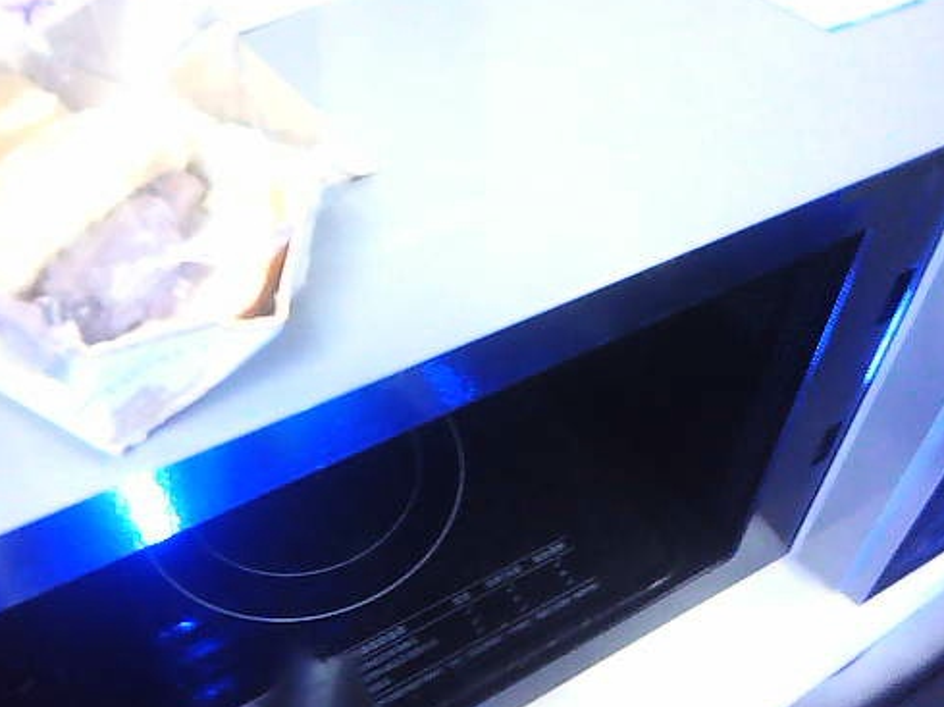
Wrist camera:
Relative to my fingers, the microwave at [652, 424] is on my right.
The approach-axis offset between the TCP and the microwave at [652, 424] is 25.8 cm.
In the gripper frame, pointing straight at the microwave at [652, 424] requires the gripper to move down.
